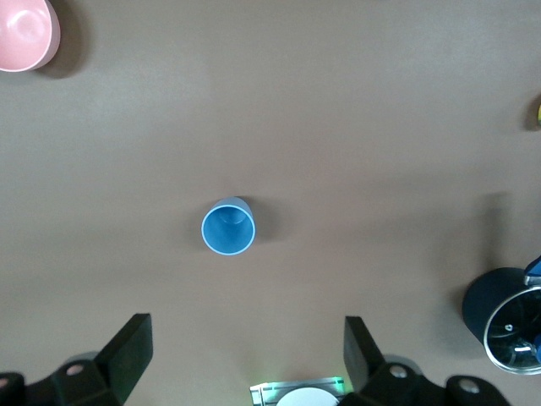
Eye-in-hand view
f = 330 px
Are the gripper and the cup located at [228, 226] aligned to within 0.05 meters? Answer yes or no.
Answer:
No.
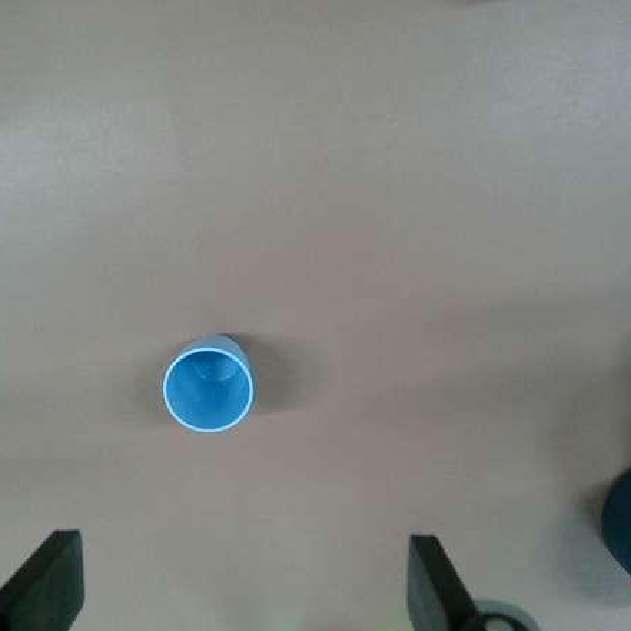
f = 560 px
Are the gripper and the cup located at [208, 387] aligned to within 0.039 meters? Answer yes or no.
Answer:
No.
